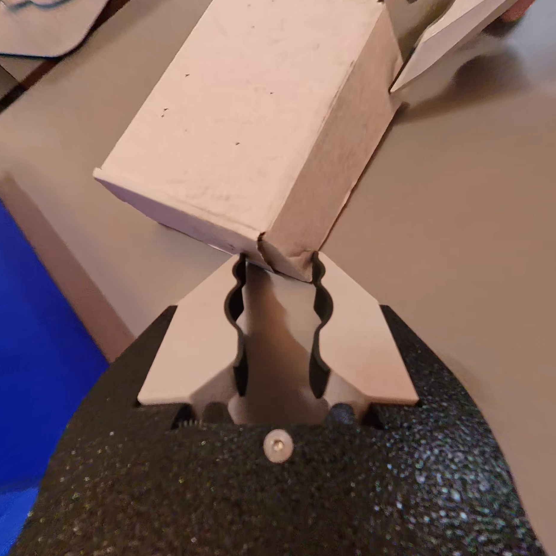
Give me the range from the camera to pixel (97,95).
23.5cm.
Which is closer to the camera if you compare pixel (24,287) and pixel (285,182)?
Pixel (285,182).
Is pixel (311,224) less than 24cm from the camera? True or false?
True.
Compute the norm of the vector from pixel (24,287) to pixel (550,199).
31.8cm.
How far from the camera would you say pixel (550,199) is?
14.0cm.
